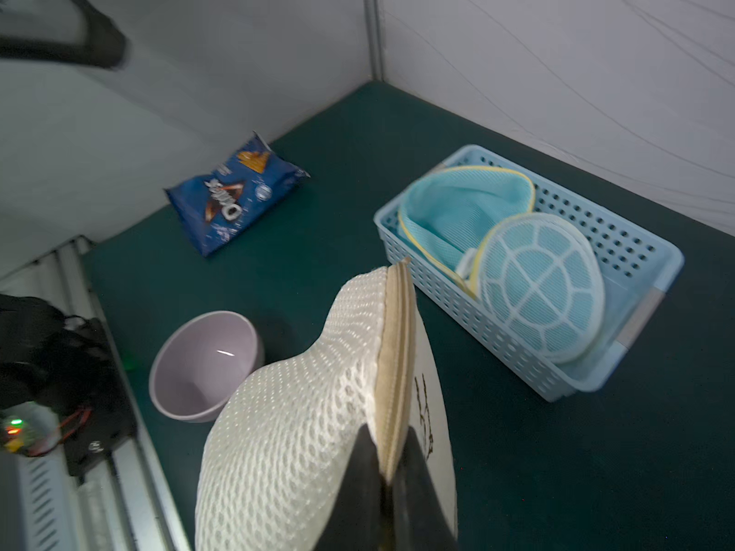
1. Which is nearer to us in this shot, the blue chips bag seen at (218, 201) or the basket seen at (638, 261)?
The basket is closer to the camera.
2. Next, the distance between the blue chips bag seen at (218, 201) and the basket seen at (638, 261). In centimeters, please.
~64.4 cm
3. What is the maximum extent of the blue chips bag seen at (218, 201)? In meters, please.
Best guess, 0.202 m.
